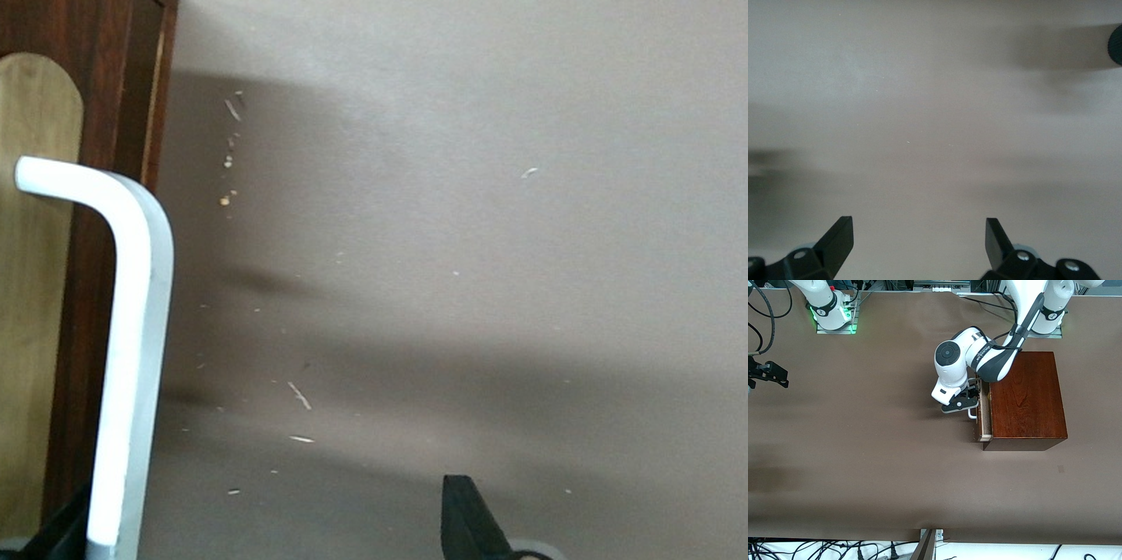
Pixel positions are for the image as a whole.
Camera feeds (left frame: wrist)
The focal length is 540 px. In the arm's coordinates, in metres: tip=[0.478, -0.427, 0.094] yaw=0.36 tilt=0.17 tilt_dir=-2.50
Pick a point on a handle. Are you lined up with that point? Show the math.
Handle: pixel (128, 364)
Going straight down, the gripper lands at: (333, 383)
Gap right in the image ≈ -0.021 m
Gap up in the image ≈ 0.053 m
Image right, in the arm's axes = (cos(yaw), sin(yaw)) = (cos(0.36), sin(0.36)) = (0.936, 0.352)
Image up, in the arm's axes = (-sin(yaw), cos(yaw)) = (-0.352, 0.936)
Move = gap right × image right + gap up × image up = -0.021 × (0.936, 0.352) + 0.053 × (-0.352, 0.936) = (-0.038, 0.042) m
Target = tip + move = (0.478, -0.427) + (-0.038, 0.042) = (0.440, -0.385) m
Distance to move = √((-0.038)² + 0.042²) = 0.057 m
Lined up (within 0.02 m)? 0.057 ≥ 0.02, so no
